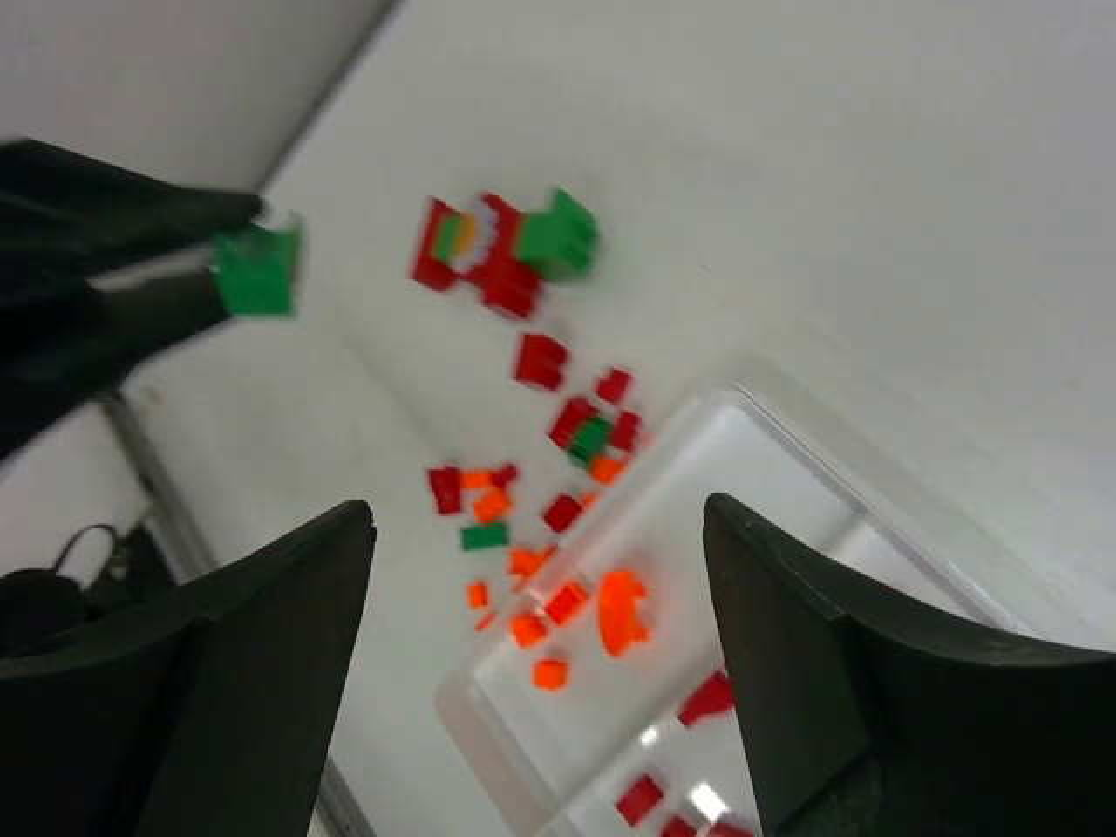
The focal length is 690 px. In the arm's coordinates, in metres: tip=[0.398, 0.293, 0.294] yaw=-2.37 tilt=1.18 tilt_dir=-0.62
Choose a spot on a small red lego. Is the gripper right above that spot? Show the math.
Small red lego: pixel (646, 794)
Spot straight below the gripper: (748, 570)
Offset right in the picture: about -0.063 m
Offset up in the picture: about -0.118 m
Picture right, in the arm's axes = (cos(yaw), sin(yaw)) = (cos(-2.37), sin(-2.37)) = (-0.717, -0.697)
Picture up, in the arm's axes = (-sin(yaw), cos(yaw)) = (0.697, -0.717)
Move = offset right * picture right + offset up * picture up = -0.063 * (-0.717, -0.697) + (-0.118) * (0.697, -0.717) = (-0.037, 0.129) m
Goal = tip + move = (0.398, 0.293) + (-0.037, 0.129) = (0.361, 0.422) m
Length of the move = sqrt((-0.037)^2 + 0.129^2) = 0.134 m
Lined up (within 0.02 m)? 0.134 >= 0.02, so no
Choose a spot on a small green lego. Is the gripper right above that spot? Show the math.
Small green lego: pixel (490, 536)
Spot straight below the gripper: (748, 570)
Offset right in the picture: about -0.165 m
Offset up in the picture: about 0.028 m
Picture right, in the arm's axes = (cos(yaw), sin(yaw)) = (cos(-2.37), sin(-2.37)) = (-0.717, -0.697)
Picture up, in the arm's axes = (-sin(yaw), cos(yaw)) = (0.697, -0.717)
Move = offset right * picture right + offset up * picture up = -0.165 * (-0.717, -0.697) + 0.028 * (0.697, -0.717) = (0.138, 0.095) m
Goal = tip + move = (0.398, 0.293) + (0.138, 0.095) = (0.536, 0.388) m
Length of the move = sqrt(0.138^2 + 0.095^2) = 0.168 m
Lined up (within 0.02 m)? 0.168 >= 0.02, so no
